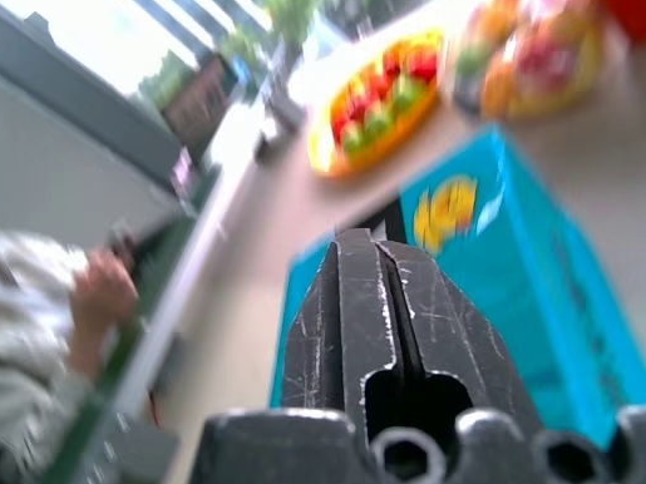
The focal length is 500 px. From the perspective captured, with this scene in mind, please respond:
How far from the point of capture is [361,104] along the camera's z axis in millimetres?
536

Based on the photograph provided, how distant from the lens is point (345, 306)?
6.8 cm

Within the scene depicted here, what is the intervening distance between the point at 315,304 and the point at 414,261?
17mm

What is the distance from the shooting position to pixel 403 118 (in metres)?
0.49

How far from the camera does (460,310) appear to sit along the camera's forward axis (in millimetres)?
69

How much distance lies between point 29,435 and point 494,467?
0.85 m

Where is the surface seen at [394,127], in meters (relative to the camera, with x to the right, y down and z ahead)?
(0.071, -0.114, 0.488)

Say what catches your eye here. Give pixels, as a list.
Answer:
- person (20, 320)

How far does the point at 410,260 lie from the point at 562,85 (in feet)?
0.95

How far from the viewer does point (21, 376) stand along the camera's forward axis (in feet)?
2.61

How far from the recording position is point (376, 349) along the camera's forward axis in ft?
0.20

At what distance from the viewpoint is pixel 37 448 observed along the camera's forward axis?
0.71 m

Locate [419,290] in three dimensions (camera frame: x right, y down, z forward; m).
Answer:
(0.014, 0.007, 0.072)

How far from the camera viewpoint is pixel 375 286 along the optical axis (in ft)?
0.23

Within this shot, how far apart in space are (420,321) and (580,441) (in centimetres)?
2.3
